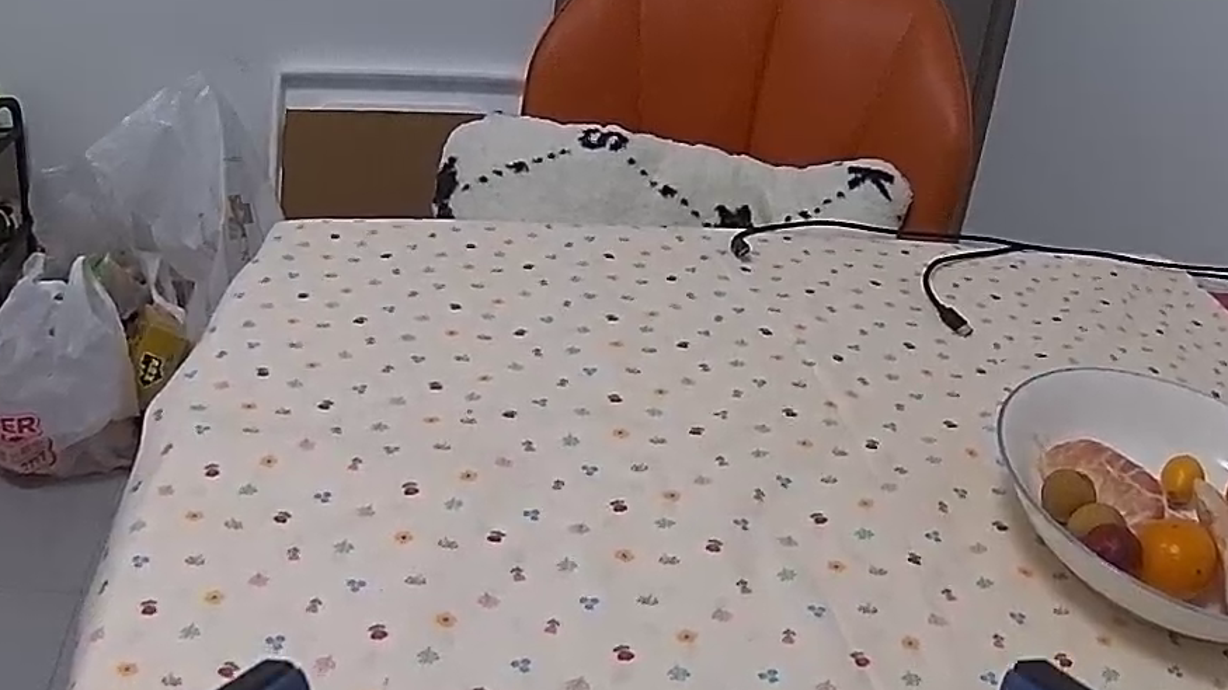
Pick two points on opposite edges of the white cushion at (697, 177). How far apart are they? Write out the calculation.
Actual size ≈ 48.0 cm
Opposite edges: (441, 165), (911, 187)
Size in pixels = sqrt((911 - 441)^2 + (187 - 165)^2) = 471 px
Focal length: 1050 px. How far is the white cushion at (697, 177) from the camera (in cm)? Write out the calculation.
Depth = focal length * actual size / size in pixels = 1050 * 48.0 / 471 = 107.0 cm
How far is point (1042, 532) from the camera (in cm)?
42.6
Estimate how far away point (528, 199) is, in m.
1.01
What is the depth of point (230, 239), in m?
1.60
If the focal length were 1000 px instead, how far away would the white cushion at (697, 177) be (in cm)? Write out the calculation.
Depth = focal length * actual size / size in pixels = 1000 * 48.0 / 471 = 101.9 cm
